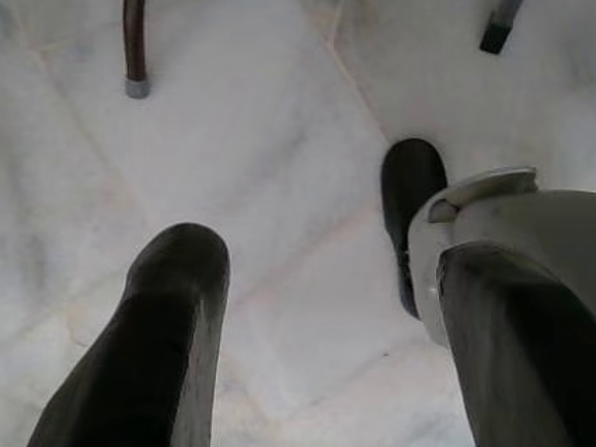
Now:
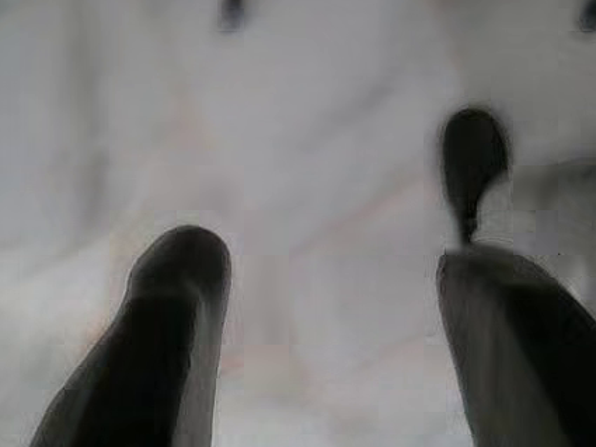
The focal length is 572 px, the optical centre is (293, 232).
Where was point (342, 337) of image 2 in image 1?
[296, 377]
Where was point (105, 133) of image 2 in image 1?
[38, 209]
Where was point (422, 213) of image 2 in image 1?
[354, 251]
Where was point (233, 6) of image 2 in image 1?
[138, 73]
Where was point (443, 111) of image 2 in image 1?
[363, 150]
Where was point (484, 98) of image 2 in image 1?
[398, 133]
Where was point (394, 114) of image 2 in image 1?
[313, 158]
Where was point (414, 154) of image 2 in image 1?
[338, 196]
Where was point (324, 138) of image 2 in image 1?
[249, 190]
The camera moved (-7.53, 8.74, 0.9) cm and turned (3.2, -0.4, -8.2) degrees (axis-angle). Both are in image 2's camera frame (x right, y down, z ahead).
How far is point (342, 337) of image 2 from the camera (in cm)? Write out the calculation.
Match in image 1: (296, 377)
Lens distortion: small
With the camera's turn undone = (296, 377) rotated by (-3.2, 0.4, 8.2) degrees = (277, 411)
Shift in y = 411 - 337 = 74 px
Pixels from centre = 411 - 232 = 179 px
Depth = (focal length × move down - pixels from centre × move ahead) / shift = (572 × 8.74 - 179 × 0.9) / 74 = (4999.28 - 161.1) / 74 = 4838.18 / 74 = 65.4 cm
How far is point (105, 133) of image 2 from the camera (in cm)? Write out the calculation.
Match in image 1: (38, 209)
Lens distortion: small
With the camera's turn undone = (38, 209) rotated by (-3.2, 0.4, 8.2) degrees = (47, 205)
Shift in y = 205 - 133 = 72 px
Pixels from centre = 205 - 232 = -27 px
Depth = (focal length × move down - pixels from centre × move ahead) / shift = (572 × 8.74 - (-27) × 0.9) / 72 = (4999.28 - (-24.3)) / 72 = 5023.58 / 72 = 69.8 cm
